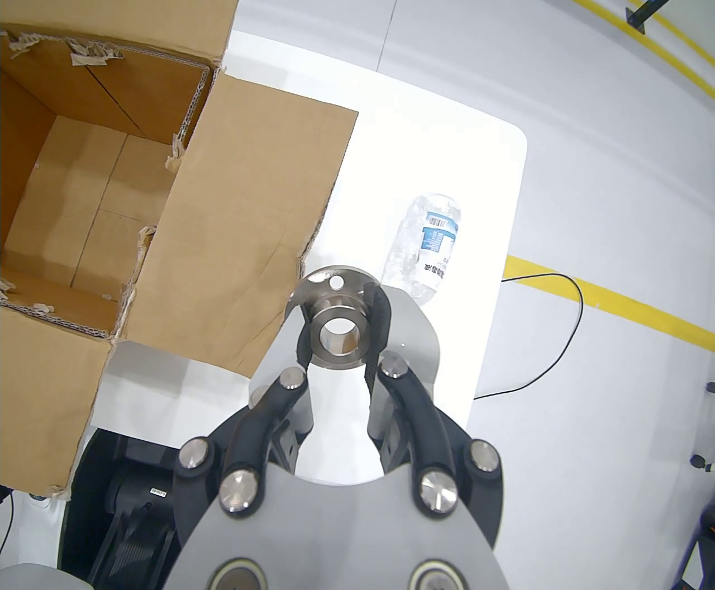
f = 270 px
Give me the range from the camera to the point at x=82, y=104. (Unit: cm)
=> Close to 29.9 centimetres.
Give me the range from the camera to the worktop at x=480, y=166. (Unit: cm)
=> Close to 42.1 centimetres.
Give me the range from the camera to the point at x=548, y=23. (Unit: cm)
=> Close to 123.5 centimetres.
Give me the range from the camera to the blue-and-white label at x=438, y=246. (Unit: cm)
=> Close to 33.2 centimetres.
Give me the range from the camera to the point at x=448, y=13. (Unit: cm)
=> Close to 114.7 centimetres.
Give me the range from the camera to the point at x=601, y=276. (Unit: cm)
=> Close to 112.7 centimetres.
